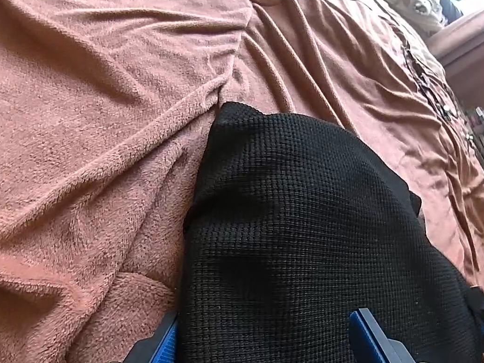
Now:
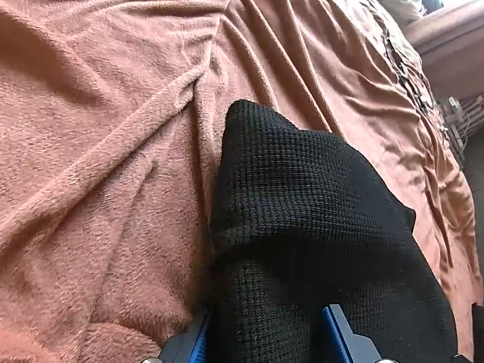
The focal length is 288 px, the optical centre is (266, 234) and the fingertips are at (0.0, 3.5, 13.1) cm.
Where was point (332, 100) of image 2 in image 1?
[349, 106]
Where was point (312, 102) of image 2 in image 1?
[328, 107]
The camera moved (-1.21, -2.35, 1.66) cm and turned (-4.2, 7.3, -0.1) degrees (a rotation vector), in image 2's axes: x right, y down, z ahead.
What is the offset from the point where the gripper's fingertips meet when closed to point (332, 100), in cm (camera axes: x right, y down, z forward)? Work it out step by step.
Match in image 1: (349, 106)
Lens distortion: too large to triangulate
Depth ≈ 26.8 cm
Right of the camera ≈ 6.8 cm
Down from the camera ≈ -13.7 cm
From the fingertips = (right, down, depth) − fingertips = (6.8, -13.7, 26.8) − (0.0, 3.5, 13.1) = (6.8, -17.2, 13.7) cm
Would the fingertips close on that exact spot? no
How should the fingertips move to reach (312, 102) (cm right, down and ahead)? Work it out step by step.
Match in image 1: (328, 107)
Lens distortion: too large to triangulate
Depth ≈ 21.7 cm
Right of the camera ≈ 3.7 cm
Down from the camera ≈ -10.9 cm
From the fingertips = (right, down, depth) − fingertips = (3.7, -10.9, 21.7) − (0.0, 3.5, 13.1) = (3.7, -14.4, 8.6) cm
Would the fingertips close on that exact spot? no
